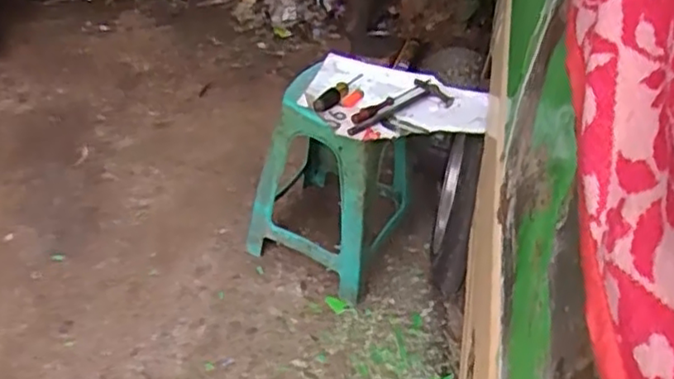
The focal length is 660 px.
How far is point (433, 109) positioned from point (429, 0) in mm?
1098

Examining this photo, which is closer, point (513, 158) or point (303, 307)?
point (513, 158)

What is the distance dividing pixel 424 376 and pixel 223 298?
1.635ft

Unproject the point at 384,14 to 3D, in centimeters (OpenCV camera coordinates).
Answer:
(18.2, -66.2, 250.6)

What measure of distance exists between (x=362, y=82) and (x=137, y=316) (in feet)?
2.415

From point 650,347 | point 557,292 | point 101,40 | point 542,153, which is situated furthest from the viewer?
point 101,40

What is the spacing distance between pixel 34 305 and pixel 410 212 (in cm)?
98.6

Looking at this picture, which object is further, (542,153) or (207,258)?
(207,258)

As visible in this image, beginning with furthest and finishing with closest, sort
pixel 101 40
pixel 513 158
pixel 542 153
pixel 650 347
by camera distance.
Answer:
pixel 101 40, pixel 513 158, pixel 542 153, pixel 650 347

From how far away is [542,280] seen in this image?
653mm

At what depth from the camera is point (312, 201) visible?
1865mm

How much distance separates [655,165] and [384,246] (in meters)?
1.302

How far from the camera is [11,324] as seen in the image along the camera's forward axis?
1473 millimetres

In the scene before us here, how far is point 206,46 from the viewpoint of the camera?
91.18 inches

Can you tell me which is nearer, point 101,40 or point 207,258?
point 207,258

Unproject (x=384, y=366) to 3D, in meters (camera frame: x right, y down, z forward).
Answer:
(0.104, 0.390, 1.463)

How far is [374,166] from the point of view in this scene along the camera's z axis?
1393 mm

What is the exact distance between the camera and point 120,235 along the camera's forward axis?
67.42 inches

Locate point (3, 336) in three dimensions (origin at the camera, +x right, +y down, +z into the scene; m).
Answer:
(-0.731, 0.322, 1.459)

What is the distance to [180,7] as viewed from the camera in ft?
8.037

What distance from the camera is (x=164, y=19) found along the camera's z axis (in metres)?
2.430

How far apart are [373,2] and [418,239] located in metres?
1.079

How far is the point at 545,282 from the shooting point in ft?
2.105
